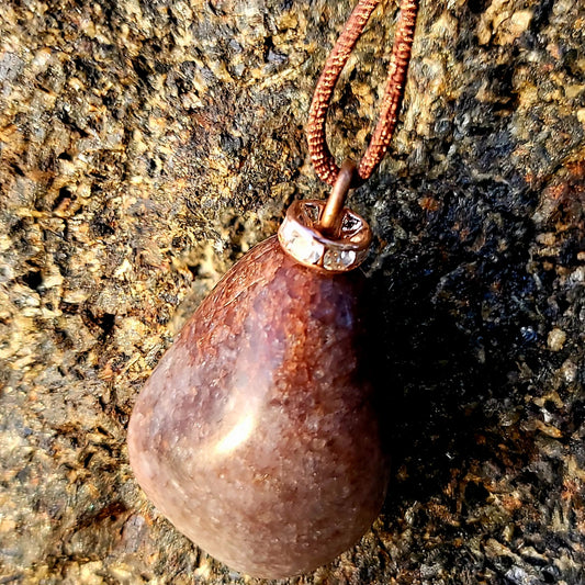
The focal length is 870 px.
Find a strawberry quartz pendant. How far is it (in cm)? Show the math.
Location: (270, 407)
Edges: (237, 569), (310, 203)
Size in pixels = sqrt((310 - 237)^2 + (569 - 203)^2) = 373 px
Real size ≈ 3.2 cm
Depth = focal length * real size / size in pixels = 870 * 3.2 / 373 = 7.5 cm
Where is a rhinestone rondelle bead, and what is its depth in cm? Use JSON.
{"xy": [323, 244], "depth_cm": 7.0}
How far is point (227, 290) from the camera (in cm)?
7.7
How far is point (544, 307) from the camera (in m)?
0.083
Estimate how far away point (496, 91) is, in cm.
7.9
